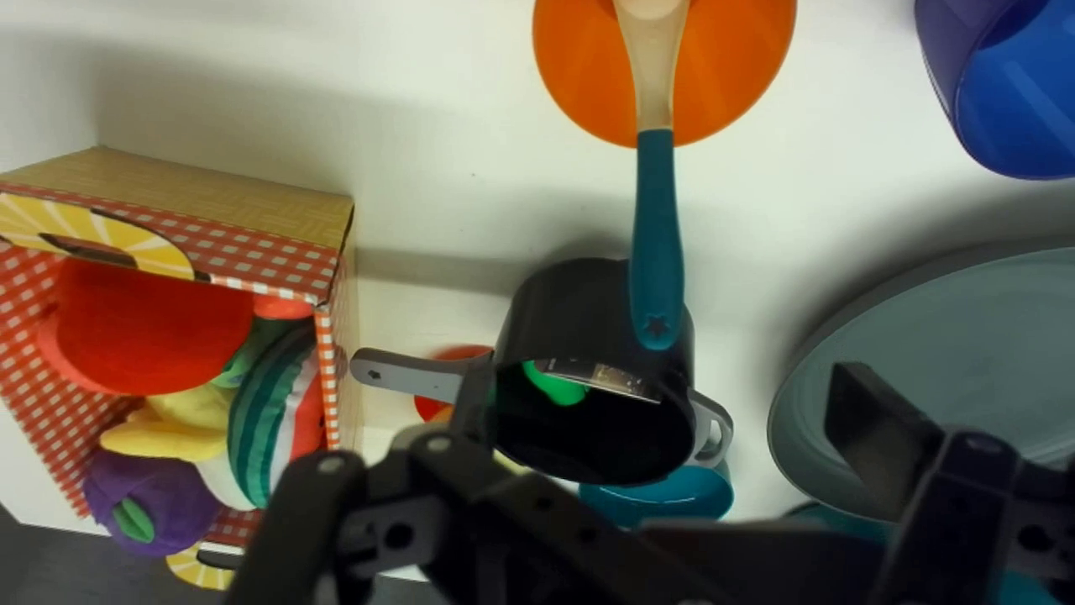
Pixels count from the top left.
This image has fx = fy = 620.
Depth comparison of the teal bowl @ (672,496) and the teal handle: the farther is the teal bowl.
The real-world length of the teal handle comes to approximately 7 centimetres.
Comparing the orange bowl @ (580,85) with the grey plate, the object at greater depth is the grey plate.
From the viewpoint of this photo, the blue cup is 23 centimetres away.
Along the camera's viewing axis, the black pot is 31 centimetres out.
